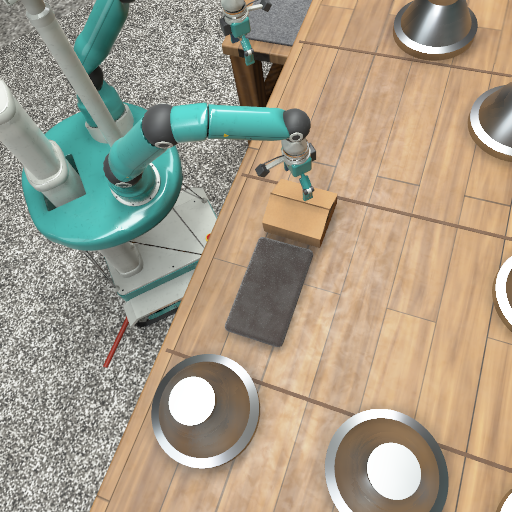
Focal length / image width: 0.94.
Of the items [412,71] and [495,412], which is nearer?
[495,412]

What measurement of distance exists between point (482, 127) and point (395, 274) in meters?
0.550

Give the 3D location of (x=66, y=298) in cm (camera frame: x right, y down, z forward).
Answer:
(-91.0, 20.4, 231.6)

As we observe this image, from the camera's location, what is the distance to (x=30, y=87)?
9.656ft

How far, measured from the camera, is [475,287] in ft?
4.296

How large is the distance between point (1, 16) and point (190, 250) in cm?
243.8

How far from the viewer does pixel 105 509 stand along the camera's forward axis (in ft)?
3.898

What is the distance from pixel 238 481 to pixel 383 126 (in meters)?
1.140

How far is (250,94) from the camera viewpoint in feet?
7.012

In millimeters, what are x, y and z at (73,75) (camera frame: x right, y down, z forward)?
(-469, -464, 1241)

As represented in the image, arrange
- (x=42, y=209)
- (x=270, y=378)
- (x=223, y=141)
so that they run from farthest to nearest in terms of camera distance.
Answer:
(x=223, y=141), (x=42, y=209), (x=270, y=378)

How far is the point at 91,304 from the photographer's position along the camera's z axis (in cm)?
228.7

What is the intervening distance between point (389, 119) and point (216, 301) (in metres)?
0.818

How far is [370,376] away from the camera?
49.01 inches

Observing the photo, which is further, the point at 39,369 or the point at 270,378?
the point at 39,369

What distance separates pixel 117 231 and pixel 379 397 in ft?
2.913

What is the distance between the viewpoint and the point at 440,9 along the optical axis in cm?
156.3

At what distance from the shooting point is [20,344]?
2245 mm

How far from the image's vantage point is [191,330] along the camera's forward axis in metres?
1.354

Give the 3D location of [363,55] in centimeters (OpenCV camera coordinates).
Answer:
(37.9, -70.7, 170.2)

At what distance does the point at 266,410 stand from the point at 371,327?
354 millimetres

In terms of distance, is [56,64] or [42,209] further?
[56,64]

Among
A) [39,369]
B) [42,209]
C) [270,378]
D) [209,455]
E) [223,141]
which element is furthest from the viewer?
[223,141]
